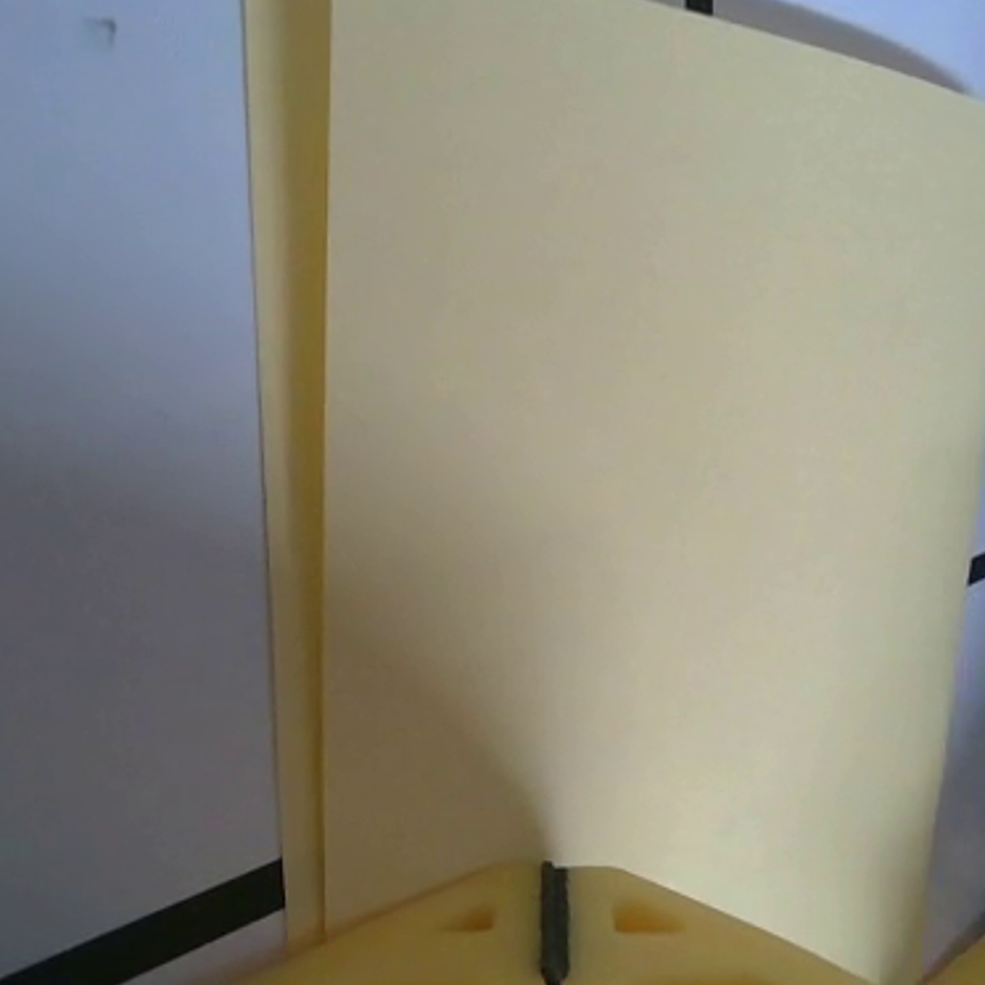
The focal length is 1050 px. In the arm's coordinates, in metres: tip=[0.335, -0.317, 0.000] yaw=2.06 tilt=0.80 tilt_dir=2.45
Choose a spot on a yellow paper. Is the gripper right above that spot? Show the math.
Yellow paper: pixel (666, 265)
Where the gripper would land: (552, 917)
Gap right in the picture ~ 0.010 m
Gap up in the picture ~ 0.057 m
Picture right, in the arm's axes = (cos(yaw), sin(yaw)) = (cos(2.06), sin(2.06)) = (-0.470, 0.883)
Picture up, in the arm's axes = (-sin(yaw), cos(yaw)) = (-0.883, -0.470)
Move = gap right * picture right + gap up * picture up = 0.010 * (-0.470, 0.883) + 0.057 * (-0.883, -0.470) = (-0.055, -0.018) m
Goal = tip + move = (0.335, -0.317) + (-0.055, -0.018) = (0.280, -0.335) m
Length of the move = sqrt((-0.055)**2 + (-0.018)**2) = 0.058 m
Lined up (within 0.02 m)? 0.058 >= 0.02, so no
